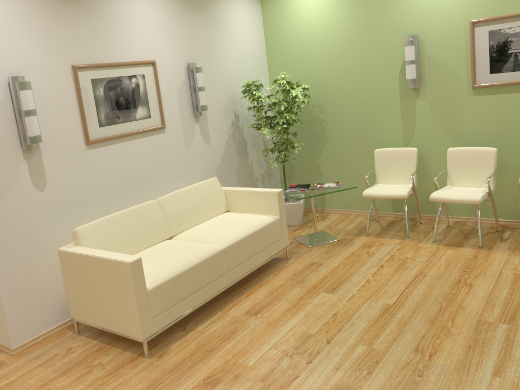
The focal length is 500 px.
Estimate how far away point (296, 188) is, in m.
5.494
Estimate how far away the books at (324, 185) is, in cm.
548.8
